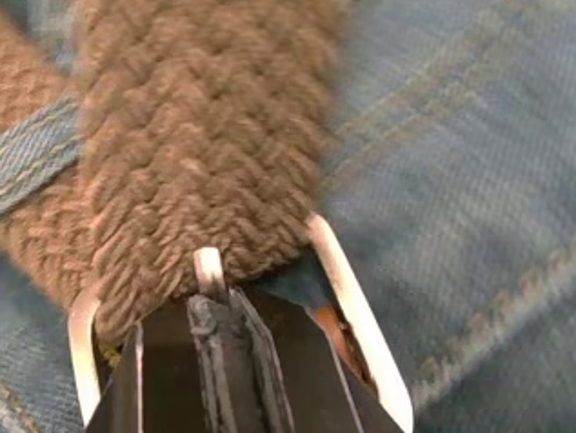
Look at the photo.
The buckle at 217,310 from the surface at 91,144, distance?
about 1.0 inches
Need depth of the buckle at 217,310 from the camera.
about 3.0 inches
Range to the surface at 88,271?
about 3.6 inches
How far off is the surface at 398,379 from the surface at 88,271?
about 1.6 inches
